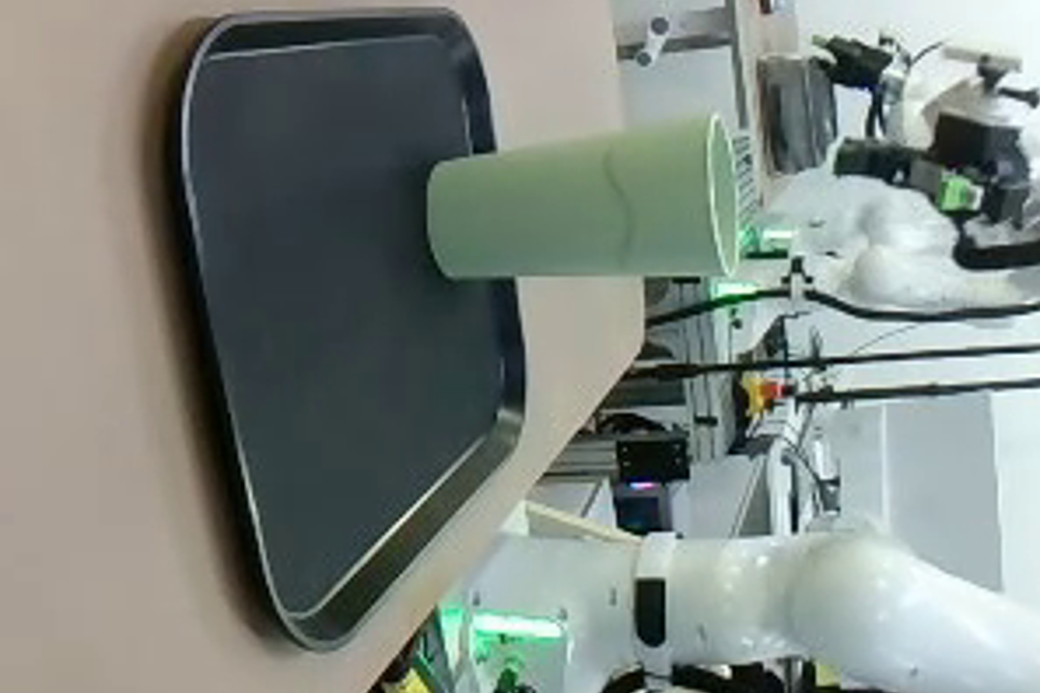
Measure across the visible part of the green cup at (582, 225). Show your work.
Real span: about 6.9 cm
Opposite edges: (581, 140), (584, 273)
Span in pixels = sqrt((584 - 581)^2 + (273 - 140)^2) = 133 px
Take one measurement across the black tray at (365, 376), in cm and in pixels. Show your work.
Real span: about 26.1 cm
Opposite edges: (310, 17), (393, 578)
Span in pixels = sqrt((393 - 310)^2 + (578 - 17)^2) = 567 px
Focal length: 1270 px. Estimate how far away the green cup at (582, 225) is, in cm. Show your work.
Distance = focal length * real span / span in pixels = 1270 * 6.9 / 133 = 65.9 cm
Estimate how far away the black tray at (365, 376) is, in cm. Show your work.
Distance = focal length * real span / span in pixels = 1270 * 26.1 / 567 = 58.5 cm
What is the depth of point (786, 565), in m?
1.043
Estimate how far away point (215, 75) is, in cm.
46.2
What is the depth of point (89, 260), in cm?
39.2
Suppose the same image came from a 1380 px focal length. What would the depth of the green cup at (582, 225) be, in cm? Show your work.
Distance = focal length * real span / span in pixels = 1380 * 6.9 / 133 = 71.6 cm
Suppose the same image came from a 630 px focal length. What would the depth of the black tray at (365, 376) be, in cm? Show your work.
Distance = focal length * real span / span in pixels = 630 * 26.1 / 567 = 29.0 cm
